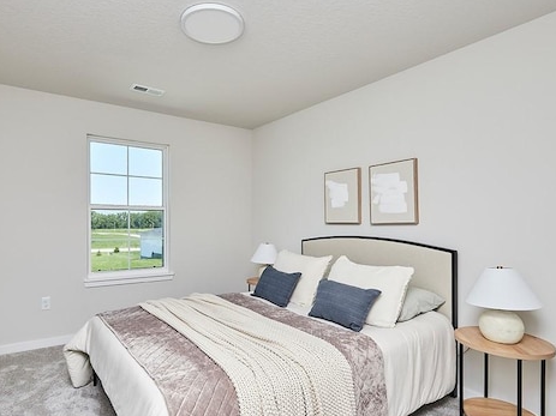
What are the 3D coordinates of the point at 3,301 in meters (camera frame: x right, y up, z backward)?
(-2.59, -0.88, -3.08)

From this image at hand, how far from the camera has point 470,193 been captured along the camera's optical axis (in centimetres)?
270

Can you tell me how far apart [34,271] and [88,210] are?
79cm

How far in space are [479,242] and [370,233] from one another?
2.95 ft

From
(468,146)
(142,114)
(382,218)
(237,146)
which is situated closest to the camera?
(468,146)

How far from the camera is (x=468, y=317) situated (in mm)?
2670

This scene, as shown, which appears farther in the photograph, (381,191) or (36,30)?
(381,191)

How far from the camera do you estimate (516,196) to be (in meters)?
2.48

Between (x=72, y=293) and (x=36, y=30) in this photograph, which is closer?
(x=36, y=30)

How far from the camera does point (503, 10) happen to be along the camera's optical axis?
2.31 metres

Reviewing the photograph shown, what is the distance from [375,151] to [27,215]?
336 centimetres

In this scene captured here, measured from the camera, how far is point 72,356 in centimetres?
248

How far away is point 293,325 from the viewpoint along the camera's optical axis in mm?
2338

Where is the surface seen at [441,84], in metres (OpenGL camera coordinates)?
(1.23, 0.94, -2.88)

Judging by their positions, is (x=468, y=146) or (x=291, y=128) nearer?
(x=468, y=146)

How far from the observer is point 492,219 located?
8.46 ft

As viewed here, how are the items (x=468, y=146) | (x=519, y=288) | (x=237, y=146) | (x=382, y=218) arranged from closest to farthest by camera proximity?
(x=519, y=288) → (x=468, y=146) → (x=382, y=218) → (x=237, y=146)

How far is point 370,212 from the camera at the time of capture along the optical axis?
131 inches

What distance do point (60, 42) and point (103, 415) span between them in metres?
2.56

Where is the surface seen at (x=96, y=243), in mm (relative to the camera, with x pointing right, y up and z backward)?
(-1998, -396, -3710)

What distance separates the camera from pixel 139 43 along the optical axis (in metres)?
2.46

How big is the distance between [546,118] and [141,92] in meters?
3.22

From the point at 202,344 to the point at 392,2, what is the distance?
87.4 inches
